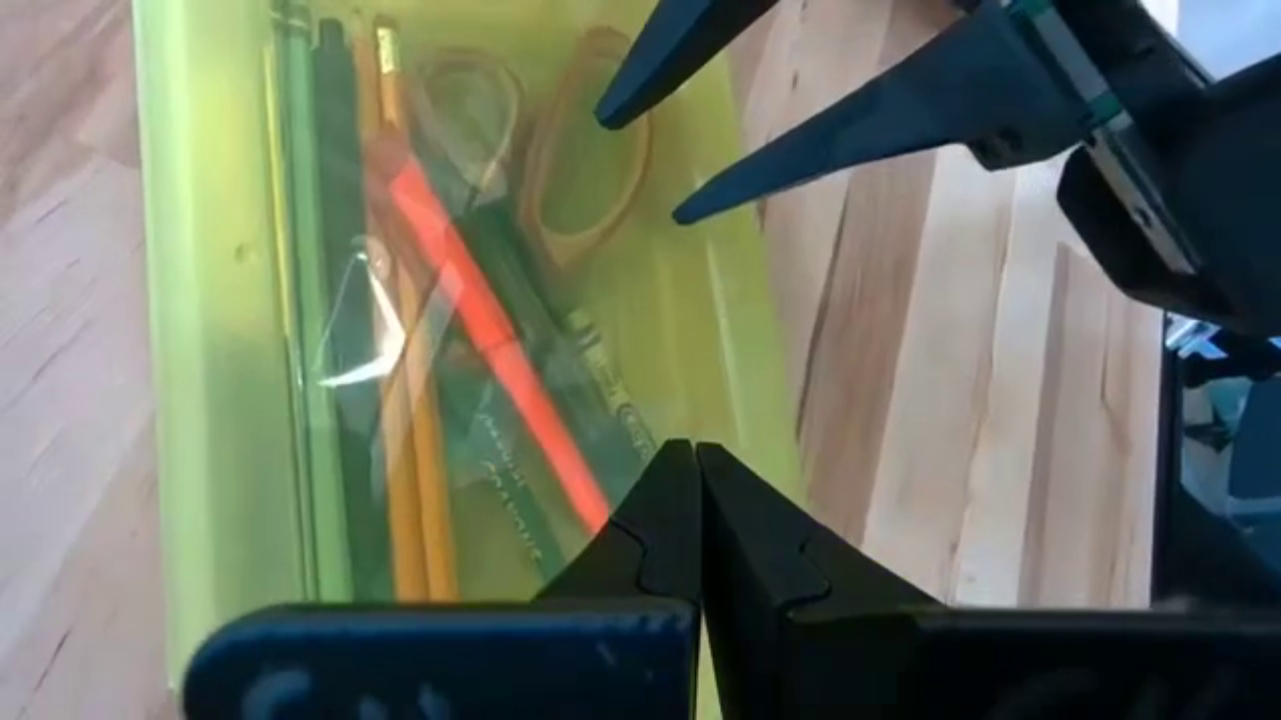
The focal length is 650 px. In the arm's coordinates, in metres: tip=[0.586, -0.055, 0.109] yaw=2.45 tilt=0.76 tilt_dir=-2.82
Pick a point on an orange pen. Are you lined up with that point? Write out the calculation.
Orange pen: at (407, 189)
Spot straight below the gripper: (551, 507)
Error right in the picture ≈ -0.047 m
Error up in the picture ≈ 0.083 m
Picture right, in the arm's axes = (cos(yaw), sin(yaw)) = (cos(2.45), sin(2.45)) = (-0.770, 0.638)
Picture up, in the arm's axes = (-sin(yaw), cos(yaw)) = (-0.638, -0.770)
Move = error right · picture right + error up · picture up = -0.047 · (-0.770, 0.638) + 0.083 · (-0.638, -0.770) = (-0.017, -0.094) m
Target = tip + move = (0.586, -0.055) + (-0.017, -0.094) = (0.569, -0.149) m
Length of the move = √((-0.017)² + (-0.094)²) = 0.096 m
Lined up (within 0.02 m)? 0.096 ≥ 0.02, so no
